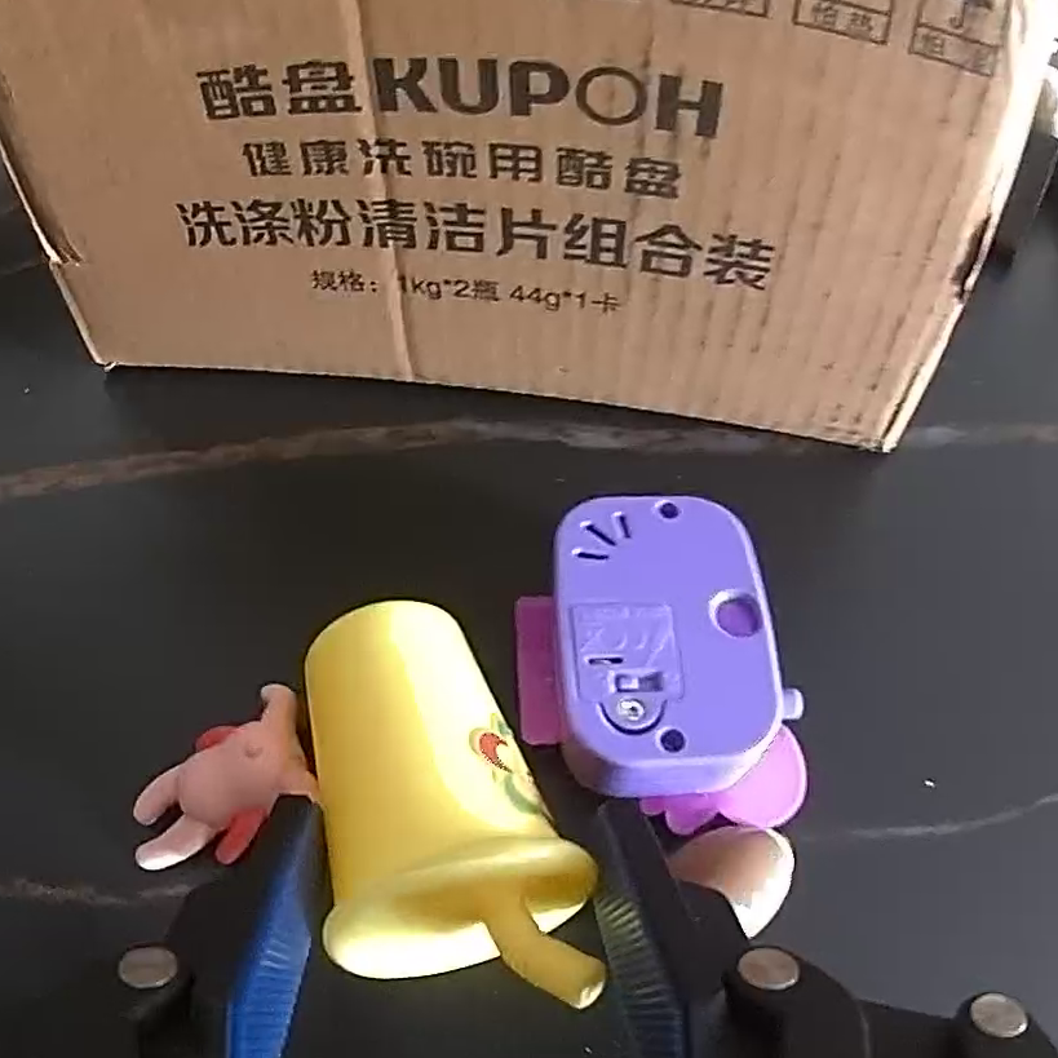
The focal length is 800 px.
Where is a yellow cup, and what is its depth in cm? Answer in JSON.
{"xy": [451, 860], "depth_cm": 9.8}
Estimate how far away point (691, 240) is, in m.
0.149
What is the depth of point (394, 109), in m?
0.136
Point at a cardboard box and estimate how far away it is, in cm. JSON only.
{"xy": [645, 97], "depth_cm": 12.2}
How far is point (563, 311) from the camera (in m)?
0.175
